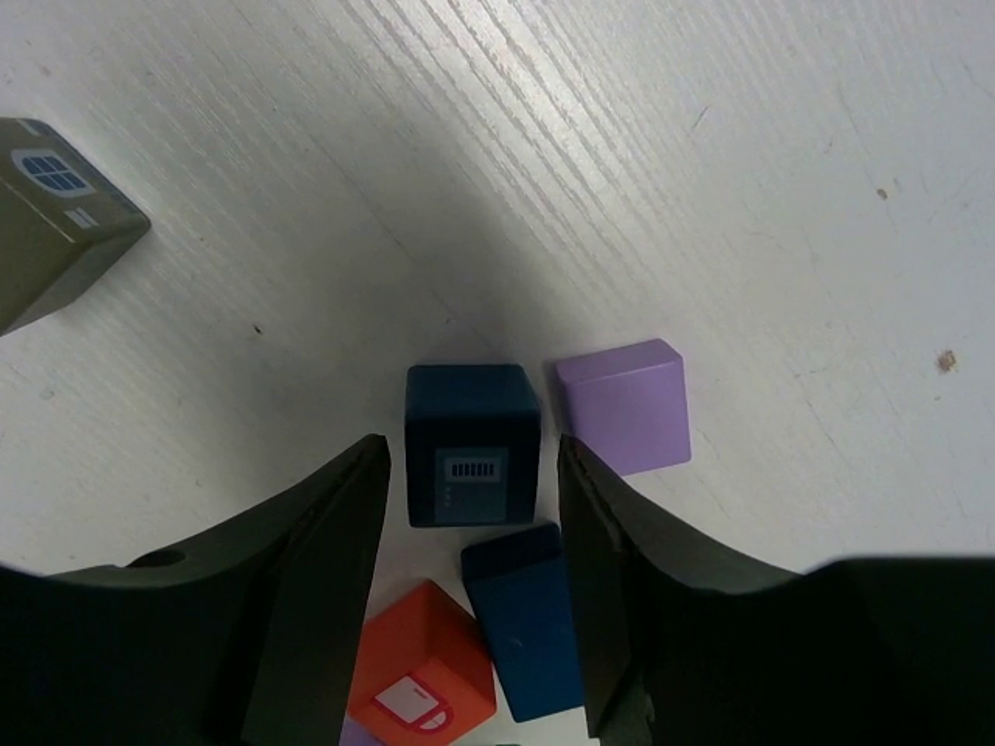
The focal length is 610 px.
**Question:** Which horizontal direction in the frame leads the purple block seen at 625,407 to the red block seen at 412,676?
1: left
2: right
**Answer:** 1

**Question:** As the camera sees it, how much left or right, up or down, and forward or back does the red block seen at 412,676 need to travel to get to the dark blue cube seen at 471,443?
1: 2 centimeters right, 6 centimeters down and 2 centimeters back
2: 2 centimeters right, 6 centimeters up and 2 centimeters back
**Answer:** 2

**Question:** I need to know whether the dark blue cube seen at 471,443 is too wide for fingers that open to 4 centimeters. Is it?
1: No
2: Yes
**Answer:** 1

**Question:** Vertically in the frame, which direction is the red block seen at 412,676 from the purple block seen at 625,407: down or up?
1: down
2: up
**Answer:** 1

